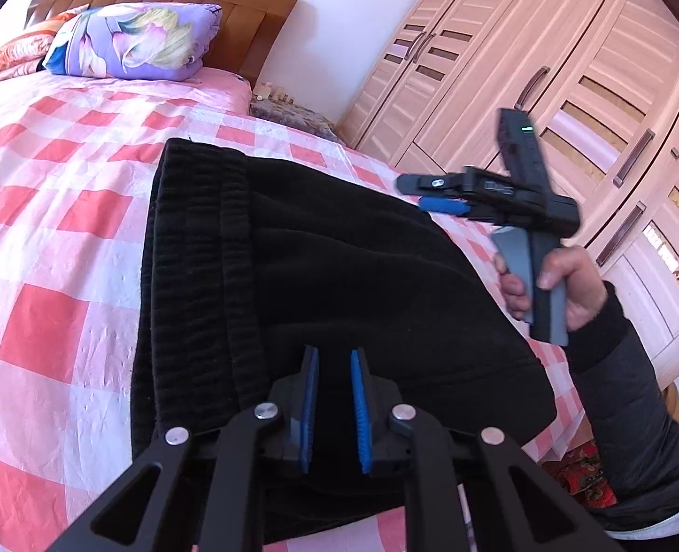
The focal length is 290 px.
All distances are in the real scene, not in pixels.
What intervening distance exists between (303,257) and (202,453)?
4.22 inches

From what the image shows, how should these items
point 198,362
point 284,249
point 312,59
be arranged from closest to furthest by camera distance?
point 198,362
point 284,249
point 312,59

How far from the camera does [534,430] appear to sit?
0.159 metres

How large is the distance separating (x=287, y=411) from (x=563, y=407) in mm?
463

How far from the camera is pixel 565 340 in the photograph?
20.0 centimetres

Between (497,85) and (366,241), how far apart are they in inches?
37.83

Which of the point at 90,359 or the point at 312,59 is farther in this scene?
the point at 312,59

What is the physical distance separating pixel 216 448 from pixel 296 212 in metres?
0.136

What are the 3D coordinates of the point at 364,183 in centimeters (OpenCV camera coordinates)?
(3.9, -14.3, 43.5)

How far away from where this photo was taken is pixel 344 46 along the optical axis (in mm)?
1312

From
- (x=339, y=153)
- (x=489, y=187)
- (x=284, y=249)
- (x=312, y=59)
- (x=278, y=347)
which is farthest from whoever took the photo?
(x=312, y=59)

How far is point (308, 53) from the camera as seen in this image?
130.8cm

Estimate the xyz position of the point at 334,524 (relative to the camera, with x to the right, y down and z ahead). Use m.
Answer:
(-0.002, 0.131, 0.112)

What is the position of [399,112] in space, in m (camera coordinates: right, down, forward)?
(0.281, -0.761, 1.170)

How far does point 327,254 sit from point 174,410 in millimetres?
109

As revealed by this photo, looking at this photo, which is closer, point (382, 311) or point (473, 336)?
point (382, 311)

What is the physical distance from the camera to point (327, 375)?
0.409 ft

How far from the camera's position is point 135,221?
0.184m

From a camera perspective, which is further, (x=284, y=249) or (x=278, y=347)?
(x=284, y=249)

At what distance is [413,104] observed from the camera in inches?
42.95

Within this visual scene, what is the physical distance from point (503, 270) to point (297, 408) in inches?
8.92

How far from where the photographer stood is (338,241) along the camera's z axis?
167mm

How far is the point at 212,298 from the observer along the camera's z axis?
4.31 inches
